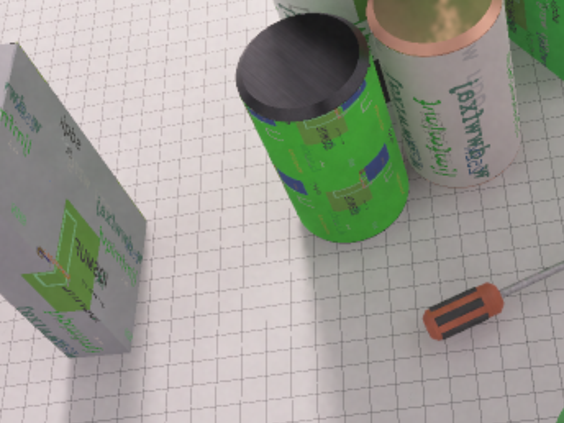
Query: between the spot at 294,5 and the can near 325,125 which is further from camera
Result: spot at 294,5
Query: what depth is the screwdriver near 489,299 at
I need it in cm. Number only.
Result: 52.1
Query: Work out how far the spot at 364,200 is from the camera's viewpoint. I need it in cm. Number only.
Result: 54.5
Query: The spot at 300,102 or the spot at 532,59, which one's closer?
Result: spot at 300,102
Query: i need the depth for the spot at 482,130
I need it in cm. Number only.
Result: 53.5
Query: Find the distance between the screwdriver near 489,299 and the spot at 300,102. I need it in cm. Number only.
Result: 13.9
